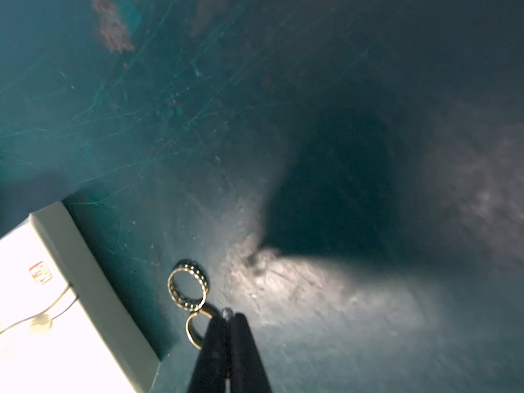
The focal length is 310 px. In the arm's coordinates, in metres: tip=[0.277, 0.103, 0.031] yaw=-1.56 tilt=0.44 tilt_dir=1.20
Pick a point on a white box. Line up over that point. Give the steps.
White box: pixel (22, 387)
Going straight down, the gripper lands at: (247, 293)
Offset right in the image ≈ -0.090 m
Offset up in the image ≈ -0.048 m
Image right, in the arm's axes = (cos(yaw), sin(yaw)) = (cos(-1.56), sin(-1.56)) = (0.011, -1.000)
Image up, in the arm's axes = (-sin(yaw), cos(yaw)) = (1.000, 0.011)
Move = offset right * image right + offset up * image up = -0.090 * (0.011, -1.000) + (-0.048) * (1.000, 0.011) = (-0.049, 0.089) m
New position = tip + move = (0.277, 0.103) + (-0.049, 0.089) = (0.228, 0.192) m
Length of the move = sqrt((-0.049)^2 + 0.089^2) = 0.102 m
Lined up before moving (within 0.02 m)? 0.102 >= 0.02, so no
